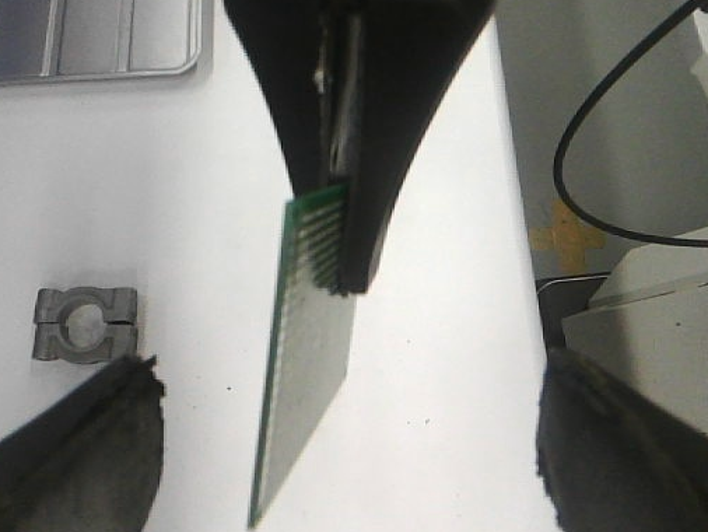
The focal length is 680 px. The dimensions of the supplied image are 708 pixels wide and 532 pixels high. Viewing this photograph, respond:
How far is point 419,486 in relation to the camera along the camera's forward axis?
1.124 ft

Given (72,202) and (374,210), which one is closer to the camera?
(374,210)

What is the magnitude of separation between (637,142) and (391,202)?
3.931 ft

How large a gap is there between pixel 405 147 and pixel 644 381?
2.310ft

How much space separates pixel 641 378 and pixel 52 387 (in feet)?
2.026

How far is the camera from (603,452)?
0.311 ft

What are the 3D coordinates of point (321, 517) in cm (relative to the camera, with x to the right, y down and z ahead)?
(-1.6, 12.2, 34.0)

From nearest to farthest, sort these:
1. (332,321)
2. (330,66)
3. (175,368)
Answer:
1. (330,66)
2. (332,321)
3. (175,368)

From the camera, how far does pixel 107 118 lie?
408 mm

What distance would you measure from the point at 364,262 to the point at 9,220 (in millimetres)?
313

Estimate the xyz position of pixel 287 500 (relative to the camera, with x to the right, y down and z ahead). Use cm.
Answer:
(-3.3, 11.5, 34.2)

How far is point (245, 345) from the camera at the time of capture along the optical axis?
1.199ft

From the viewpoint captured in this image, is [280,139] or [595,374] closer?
[595,374]

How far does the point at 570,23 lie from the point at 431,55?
1.302 meters

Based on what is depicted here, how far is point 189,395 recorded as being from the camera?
35.9cm

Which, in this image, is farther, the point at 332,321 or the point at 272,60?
the point at 332,321

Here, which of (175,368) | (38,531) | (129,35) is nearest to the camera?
(38,531)

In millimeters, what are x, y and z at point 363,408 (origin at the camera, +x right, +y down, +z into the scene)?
(5, 72, 354)

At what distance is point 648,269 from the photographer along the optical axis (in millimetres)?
871

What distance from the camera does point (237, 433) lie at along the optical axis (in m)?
0.353

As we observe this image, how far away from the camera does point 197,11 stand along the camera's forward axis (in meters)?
0.425

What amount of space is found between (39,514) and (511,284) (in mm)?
310

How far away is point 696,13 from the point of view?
405mm
